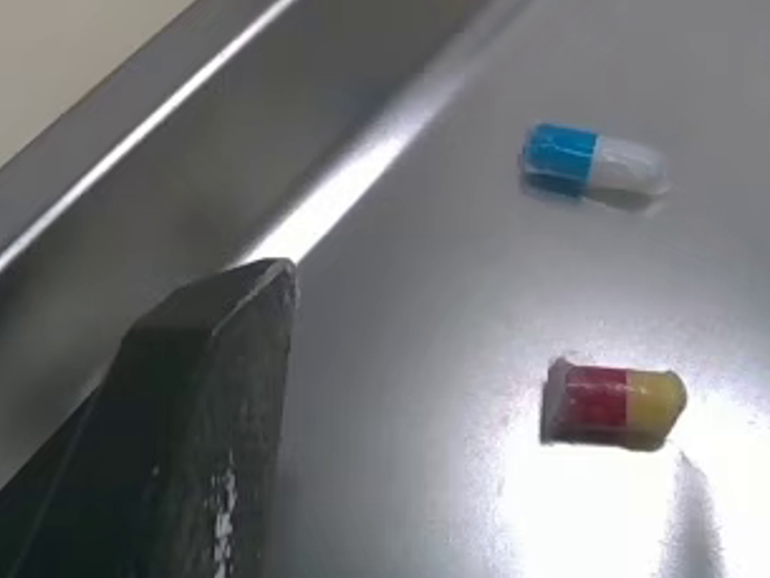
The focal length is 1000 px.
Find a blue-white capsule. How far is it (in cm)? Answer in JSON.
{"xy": [569, 155], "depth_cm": 14.8}
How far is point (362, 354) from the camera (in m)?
0.137
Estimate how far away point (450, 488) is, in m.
0.128
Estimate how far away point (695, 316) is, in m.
0.140
